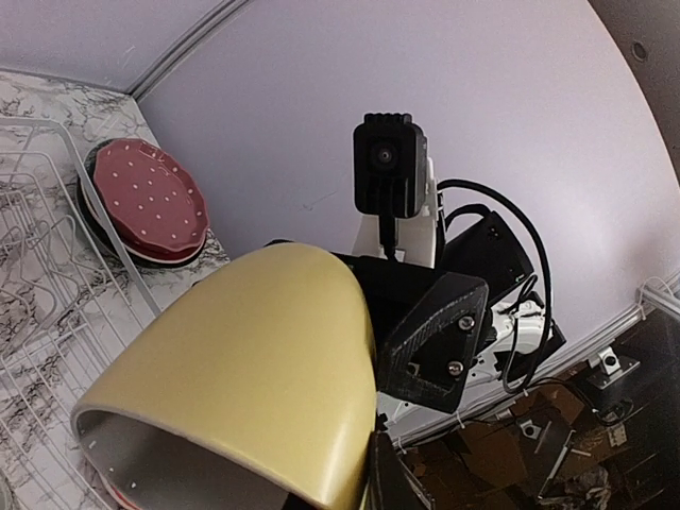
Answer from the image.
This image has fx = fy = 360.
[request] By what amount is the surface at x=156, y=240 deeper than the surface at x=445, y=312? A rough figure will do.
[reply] Looks like 28 cm.
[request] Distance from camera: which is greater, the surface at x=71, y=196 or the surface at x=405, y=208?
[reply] The surface at x=71, y=196 is the farther one.
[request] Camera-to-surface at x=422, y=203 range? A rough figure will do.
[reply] Close to 20 cm.
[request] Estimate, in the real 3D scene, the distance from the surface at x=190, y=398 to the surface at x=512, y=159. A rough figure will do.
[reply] About 68 cm.
